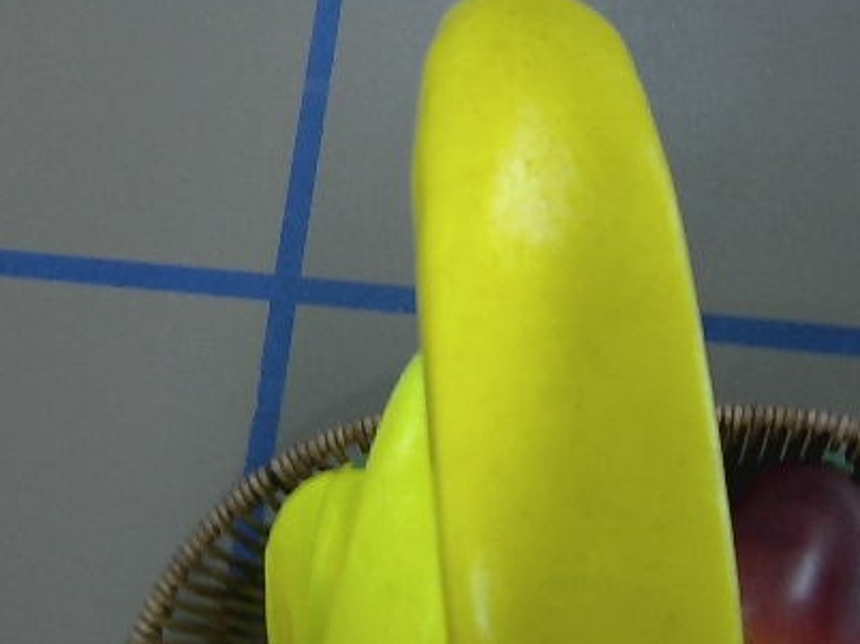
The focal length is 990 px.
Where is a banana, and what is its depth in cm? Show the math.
Position in the image: (576, 454)
Opposite edges: (429, 409), (708, 381)
Apparent size = √((708 - 429)² + (409 - 381)²) = 280 px
Real size ≈ 3.6 cm
Distance = focal length · real size / apparent size = 990 · 3.6 / 280 = 12.7 cm
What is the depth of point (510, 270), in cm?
12.4
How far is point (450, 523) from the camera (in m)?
0.123
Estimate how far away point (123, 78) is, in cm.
39.0
